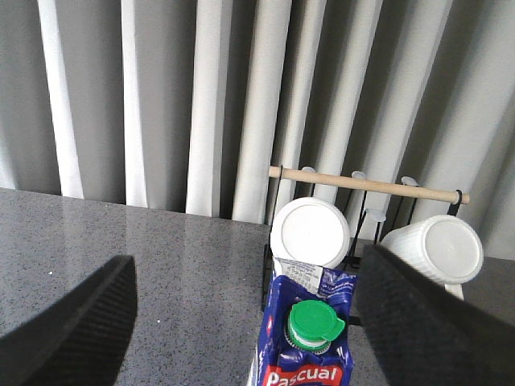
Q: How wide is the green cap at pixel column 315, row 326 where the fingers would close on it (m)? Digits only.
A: 0.032
